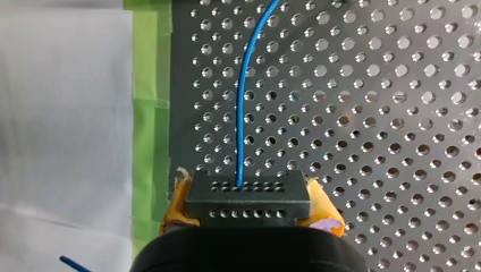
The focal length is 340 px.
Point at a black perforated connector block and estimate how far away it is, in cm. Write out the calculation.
Pixel: (269, 203)
Endpoints: (186, 198), (309, 198)
Span in the image = 309 − 186 = 123 px
Physical span ≈ 3.9 cm
Distance = focal length × physical span / span in the image = 340 × 3.9 / 123 = 10.8 cm
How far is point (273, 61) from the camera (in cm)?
28.8
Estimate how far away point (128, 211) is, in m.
0.368
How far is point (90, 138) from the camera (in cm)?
37.3
